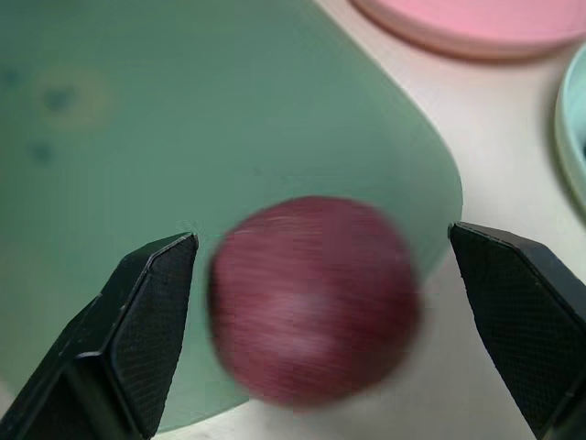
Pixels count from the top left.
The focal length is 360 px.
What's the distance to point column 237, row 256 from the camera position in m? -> 0.091 meters
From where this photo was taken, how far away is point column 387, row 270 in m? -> 0.090 meters
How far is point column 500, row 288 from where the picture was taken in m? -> 0.078 meters
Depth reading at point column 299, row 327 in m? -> 0.079 meters
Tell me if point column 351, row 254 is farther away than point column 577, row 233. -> no
